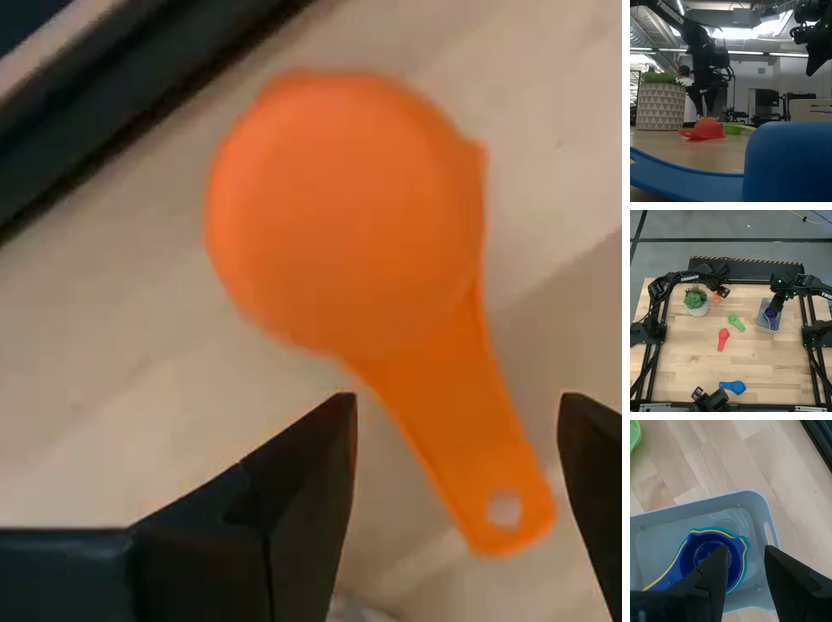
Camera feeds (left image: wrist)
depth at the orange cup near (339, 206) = 12.2 cm
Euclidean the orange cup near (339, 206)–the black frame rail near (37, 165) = 8.4 cm
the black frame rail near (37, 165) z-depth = 15.6 cm
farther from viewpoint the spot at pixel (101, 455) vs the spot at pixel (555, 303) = the spot at pixel (101, 455)
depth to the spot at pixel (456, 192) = 12.3 cm
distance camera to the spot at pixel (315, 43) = 15.5 cm
